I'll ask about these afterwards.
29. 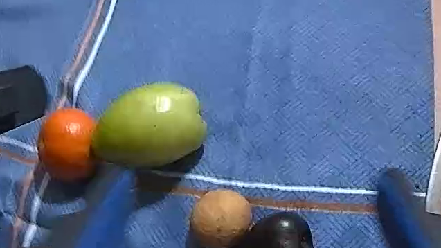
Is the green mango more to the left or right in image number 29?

left

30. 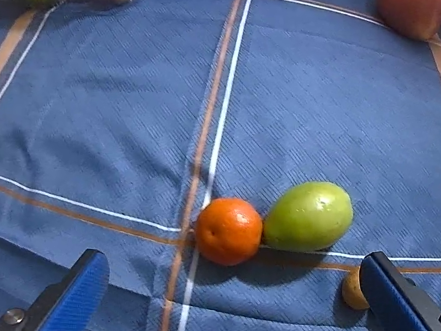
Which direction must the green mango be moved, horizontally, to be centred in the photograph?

left

